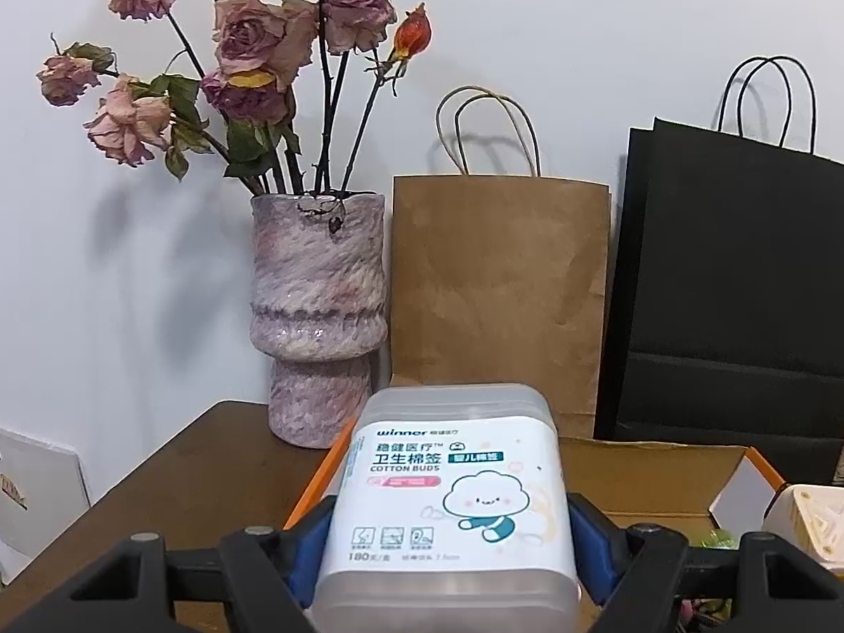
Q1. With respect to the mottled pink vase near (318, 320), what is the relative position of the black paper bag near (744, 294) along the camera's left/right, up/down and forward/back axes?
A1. Right: 37 cm, up: 2 cm, back: 4 cm

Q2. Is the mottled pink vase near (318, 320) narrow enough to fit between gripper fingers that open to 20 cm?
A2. Yes

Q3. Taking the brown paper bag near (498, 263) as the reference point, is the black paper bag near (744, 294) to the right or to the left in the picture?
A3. Right

